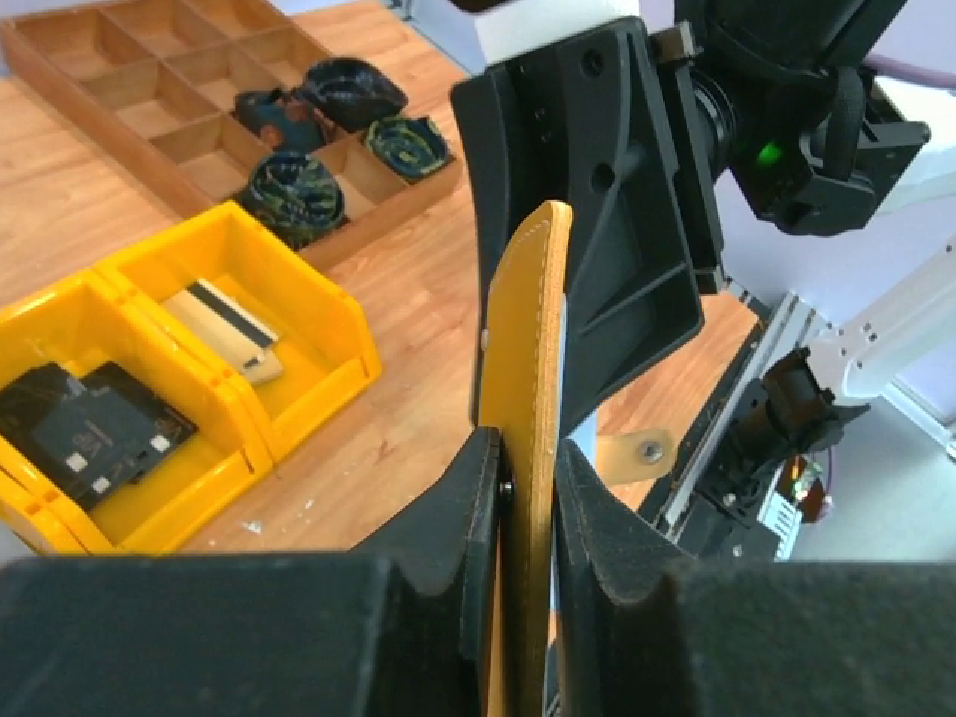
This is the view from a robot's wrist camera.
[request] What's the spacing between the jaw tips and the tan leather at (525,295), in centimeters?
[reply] 4.1 cm
